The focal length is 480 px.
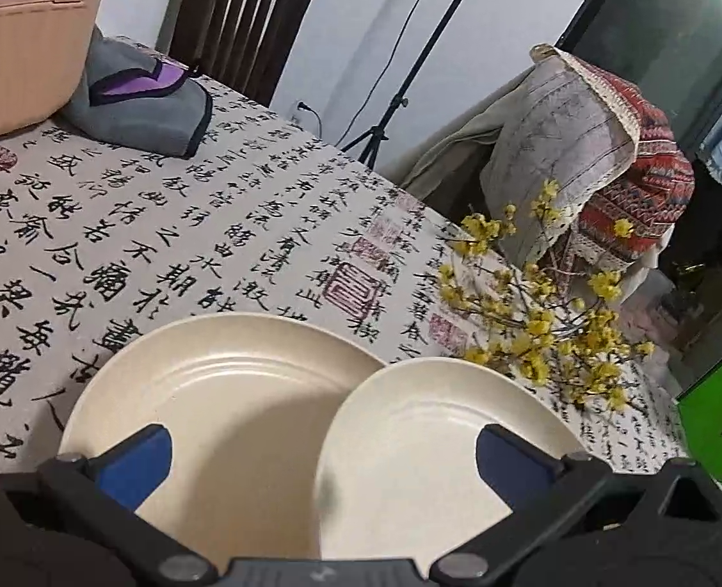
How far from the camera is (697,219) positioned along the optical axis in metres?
2.96

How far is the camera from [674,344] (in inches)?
131.61

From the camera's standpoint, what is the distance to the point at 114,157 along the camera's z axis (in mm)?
333

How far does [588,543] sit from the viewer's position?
0.06 meters

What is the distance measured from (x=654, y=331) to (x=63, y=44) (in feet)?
12.92

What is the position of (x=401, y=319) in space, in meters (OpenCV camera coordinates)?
(0.031, 0.020, 0.366)

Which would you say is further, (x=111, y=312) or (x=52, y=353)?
(x=111, y=312)

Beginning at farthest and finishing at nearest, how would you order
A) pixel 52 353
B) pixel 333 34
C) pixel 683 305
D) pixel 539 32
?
1. pixel 683 305
2. pixel 539 32
3. pixel 333 34
4. pixel 52 353

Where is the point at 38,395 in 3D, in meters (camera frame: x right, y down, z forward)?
(-0.147, 0.046, 0.179)

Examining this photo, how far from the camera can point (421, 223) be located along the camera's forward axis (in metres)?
0.52

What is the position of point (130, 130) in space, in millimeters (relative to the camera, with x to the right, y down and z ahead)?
(-187, -136, 344)

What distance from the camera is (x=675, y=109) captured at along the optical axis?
1569 millimetres

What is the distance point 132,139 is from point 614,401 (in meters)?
0.48

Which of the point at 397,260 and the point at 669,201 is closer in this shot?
the point at 397,260

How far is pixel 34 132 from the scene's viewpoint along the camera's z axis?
0.996 feet

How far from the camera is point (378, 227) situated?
458 mm

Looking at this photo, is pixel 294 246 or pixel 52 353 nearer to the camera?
pixel 52 353

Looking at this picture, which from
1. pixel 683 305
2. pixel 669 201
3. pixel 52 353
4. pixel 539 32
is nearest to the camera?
pixel 52 353

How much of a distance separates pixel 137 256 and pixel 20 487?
222 mm

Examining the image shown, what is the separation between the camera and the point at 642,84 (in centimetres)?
157.6

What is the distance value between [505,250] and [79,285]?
0.81m

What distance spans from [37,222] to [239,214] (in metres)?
0.16

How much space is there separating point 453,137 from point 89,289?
38.66 inches
